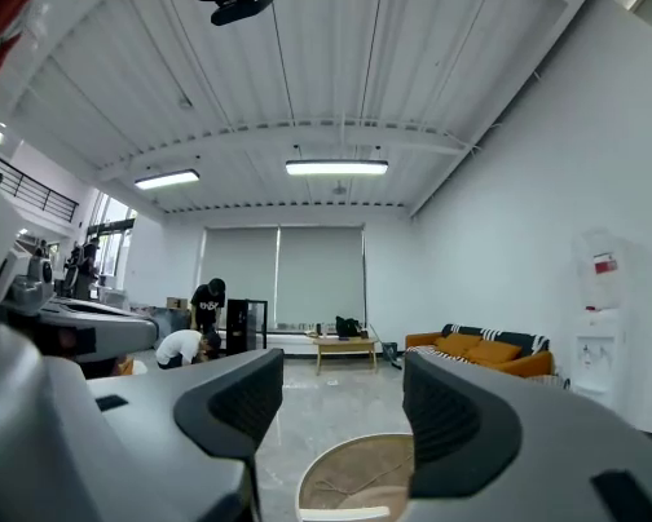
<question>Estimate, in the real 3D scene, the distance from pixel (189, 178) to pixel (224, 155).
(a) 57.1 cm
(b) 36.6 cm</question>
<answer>a</answer>
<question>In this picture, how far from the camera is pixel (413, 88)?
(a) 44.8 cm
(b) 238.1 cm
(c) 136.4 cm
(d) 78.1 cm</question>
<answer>c</answer>
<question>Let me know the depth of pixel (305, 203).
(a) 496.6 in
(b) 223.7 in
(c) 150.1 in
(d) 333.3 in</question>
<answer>c</answer>
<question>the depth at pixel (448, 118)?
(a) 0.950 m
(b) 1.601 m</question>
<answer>b</answer>
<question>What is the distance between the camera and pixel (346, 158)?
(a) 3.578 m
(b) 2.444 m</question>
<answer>b</answer>
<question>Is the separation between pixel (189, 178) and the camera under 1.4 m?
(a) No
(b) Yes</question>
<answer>a</answer>
